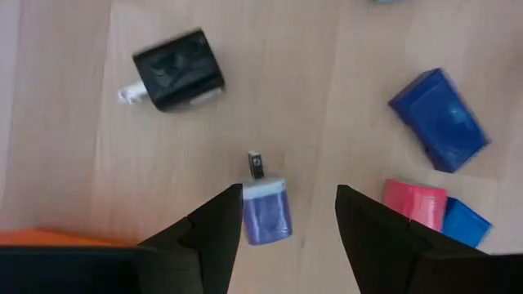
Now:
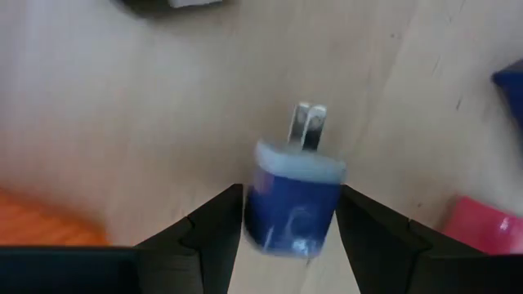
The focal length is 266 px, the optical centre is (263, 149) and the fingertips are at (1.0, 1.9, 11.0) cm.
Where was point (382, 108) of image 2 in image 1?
[325, 136]
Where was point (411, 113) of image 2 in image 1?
[344, 134]
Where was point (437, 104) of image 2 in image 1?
[359, 125]
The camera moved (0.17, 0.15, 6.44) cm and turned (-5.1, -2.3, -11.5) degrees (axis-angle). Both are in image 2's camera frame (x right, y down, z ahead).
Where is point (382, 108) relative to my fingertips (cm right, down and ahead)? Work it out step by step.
In image 1: (325, 136)
Lens distortion: small
Without the rotation = (325, 136) rotated by (5.1, 2.3, 11.5) degrees = (341, 126)
Parallax in x = 341 − 382 = -41 px
Pixels from centre = 341 − 263 = 78 px
Depth = (focal length × move right − pixels from centre × move ahead) ÷ parallax = (266 × 0.17 − 78 × 6.44) ÷ (-41) = (45.22 − 502.32) ÷ (-41) = -457.1 ÷ (-41) = 11.1 cm
Right of the camera = (x − centre x) × depth ÷ focal length = (382 − 263) × 11.1 ÷ 266 = 5.0 cm
Down from the camera = (y − centre y) × depth ÷ focal length = (108 − 149) × 11.1 ÷ 266 = -1.7 cm
Offset = (right, down, depth) − fingertips = (5.0, -1.7, 11.1) − (1.0, 1.9, 11.0) = (4.0, -3.6, 0.1) cm
If I closed now, would that point be between the fingertips? no
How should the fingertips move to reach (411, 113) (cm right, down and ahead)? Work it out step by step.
In image 1: (344, 134)
Lens distortion: small
Without the rotation = (344, 134) rotated by (5.1, 2.3, 11.5) degrees = (360, 128)
Parallax in x = 360 − 411 = -51 px
Pixels from centre = 360 − 263 = 97 px
Depth = (focal length × move right − pixels from centre × move ahead) ÷ parallax = (266 × 0.17 − 97 × 6.44) ÷ (-51) = (45.22 − 624.68) ÷ (-51) = -579.46 ÷ (-51) = 11.4 cm
Right of the camera = (x − centre x) × depth ÷ focal length = (411 − 263) × 11.4 ÷ 266 = 6.3 cm
Down from the camera = (y − centre y) × depth ÷ focal length = (113 − 149) × 11.4 ÷ 266 = -1.5 cm
Offset = (right, down, depth) − fingertips = (6.3, -1.5, 11.4) − (1.0, 1.9, 11.0) = (5.3, -3.4, 0.4) cm
If I closed now, would that point be between the fingertips? no
